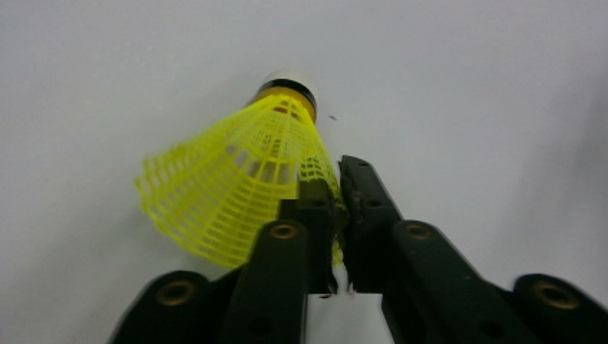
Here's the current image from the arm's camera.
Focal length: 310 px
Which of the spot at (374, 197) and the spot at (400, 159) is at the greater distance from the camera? spot at (400, 159)
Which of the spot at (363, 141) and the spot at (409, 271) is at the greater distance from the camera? spot at (363, 141)
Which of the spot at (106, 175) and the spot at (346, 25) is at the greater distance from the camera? spot at (346, 25)
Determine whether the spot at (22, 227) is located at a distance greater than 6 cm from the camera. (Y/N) Y
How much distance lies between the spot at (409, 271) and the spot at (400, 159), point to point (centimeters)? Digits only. 8.9
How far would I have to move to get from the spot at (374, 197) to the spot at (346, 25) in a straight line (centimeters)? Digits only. 12.8
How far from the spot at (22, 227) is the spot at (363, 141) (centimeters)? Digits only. 14.1
